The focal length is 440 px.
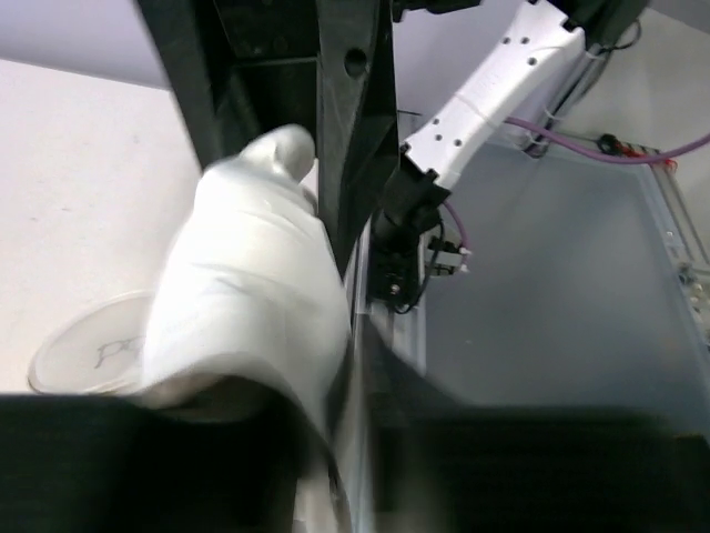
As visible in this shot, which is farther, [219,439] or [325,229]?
[325,229]

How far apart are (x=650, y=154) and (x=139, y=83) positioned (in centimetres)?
94.9

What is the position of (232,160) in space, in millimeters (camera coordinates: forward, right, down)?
(147, -41, -37)

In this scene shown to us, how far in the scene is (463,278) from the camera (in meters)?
0.606

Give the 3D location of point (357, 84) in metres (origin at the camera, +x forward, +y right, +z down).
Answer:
(0.137, 0.001, -0.058)

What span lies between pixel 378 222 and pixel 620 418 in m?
0.531

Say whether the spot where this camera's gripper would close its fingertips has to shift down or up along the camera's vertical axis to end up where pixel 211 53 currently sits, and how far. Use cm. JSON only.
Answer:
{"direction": "up", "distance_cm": 9.0}

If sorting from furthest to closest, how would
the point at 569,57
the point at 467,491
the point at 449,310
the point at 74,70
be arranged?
the point at 74,70 > the point at 449,310 > the point at 569,57 > the point at 467,491

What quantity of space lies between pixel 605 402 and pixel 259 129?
557 mm

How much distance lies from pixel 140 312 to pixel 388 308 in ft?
0.970

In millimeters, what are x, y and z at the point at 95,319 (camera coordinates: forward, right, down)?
(483, -289, 56)

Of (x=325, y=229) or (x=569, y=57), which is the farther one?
(x=569, y=57)

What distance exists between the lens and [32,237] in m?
0.524

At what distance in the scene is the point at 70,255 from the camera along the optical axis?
1.704ft

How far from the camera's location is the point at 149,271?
527mm

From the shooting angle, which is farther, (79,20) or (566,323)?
(79,20)

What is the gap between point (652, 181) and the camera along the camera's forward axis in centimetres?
79.4

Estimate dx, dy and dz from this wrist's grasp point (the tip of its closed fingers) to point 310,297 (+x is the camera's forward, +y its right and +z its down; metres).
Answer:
(-0.033, -0.006, -0.010)

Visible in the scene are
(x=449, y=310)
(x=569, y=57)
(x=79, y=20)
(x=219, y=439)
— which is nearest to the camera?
(x=219, y=439)

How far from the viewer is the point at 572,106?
0.694 meters

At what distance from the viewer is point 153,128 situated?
65.5 cm

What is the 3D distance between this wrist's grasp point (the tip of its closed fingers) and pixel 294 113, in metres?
0.088

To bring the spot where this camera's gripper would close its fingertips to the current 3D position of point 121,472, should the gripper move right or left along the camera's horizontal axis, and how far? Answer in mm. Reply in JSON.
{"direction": "left", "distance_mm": 17}

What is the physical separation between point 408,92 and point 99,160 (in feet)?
1.634

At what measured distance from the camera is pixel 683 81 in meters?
0.746

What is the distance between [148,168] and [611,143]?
0.825m

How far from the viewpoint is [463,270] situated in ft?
1.992
